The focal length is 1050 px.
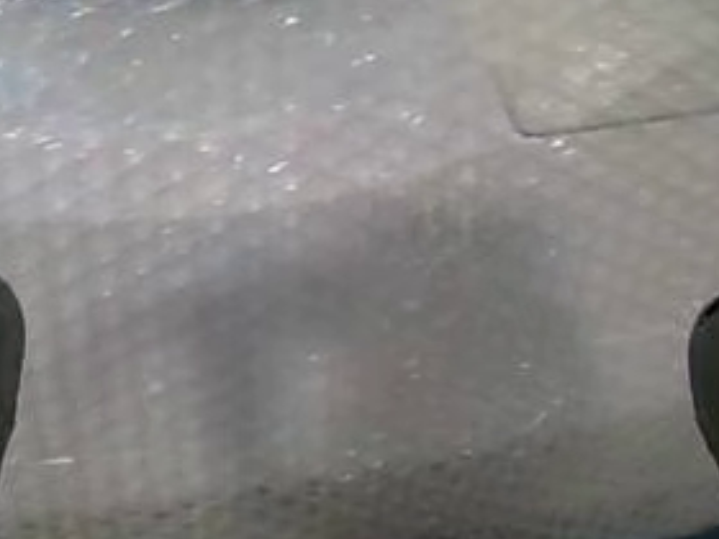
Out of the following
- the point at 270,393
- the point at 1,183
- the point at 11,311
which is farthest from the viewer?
the point at 270,393

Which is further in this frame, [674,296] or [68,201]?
[674,296]

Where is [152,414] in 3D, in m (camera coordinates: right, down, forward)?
(-0.056, 0.039, 0.280)

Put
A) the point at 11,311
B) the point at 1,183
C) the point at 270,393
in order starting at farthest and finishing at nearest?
1. the point at 270,393
2. the point at 1,183
3. the point at 11,311

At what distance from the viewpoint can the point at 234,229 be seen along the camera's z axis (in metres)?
0.254

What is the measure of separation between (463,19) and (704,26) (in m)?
0.065

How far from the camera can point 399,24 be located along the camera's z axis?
0.788 feet

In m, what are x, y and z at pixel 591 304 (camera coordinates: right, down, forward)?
(0.066, 0.010, 0.305)

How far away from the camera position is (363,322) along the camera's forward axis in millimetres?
281

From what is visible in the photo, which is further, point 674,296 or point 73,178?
point 674,296

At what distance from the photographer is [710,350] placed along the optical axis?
10.3 centimetres

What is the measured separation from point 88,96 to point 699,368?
0.160 meters

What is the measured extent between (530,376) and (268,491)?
84 millimetres

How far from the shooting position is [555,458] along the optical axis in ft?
1.123

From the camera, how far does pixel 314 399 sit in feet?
0.957

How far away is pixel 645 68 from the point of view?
0.871 ft

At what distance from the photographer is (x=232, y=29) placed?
22.8cm

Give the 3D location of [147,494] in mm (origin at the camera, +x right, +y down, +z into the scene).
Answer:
(-61, 64, 297)

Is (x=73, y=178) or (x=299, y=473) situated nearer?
(x=73, y=178)

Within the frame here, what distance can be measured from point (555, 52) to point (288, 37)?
0.068 meters

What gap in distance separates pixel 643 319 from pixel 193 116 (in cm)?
15.4

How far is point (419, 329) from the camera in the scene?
0.945 ft

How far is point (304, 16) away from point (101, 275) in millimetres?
80
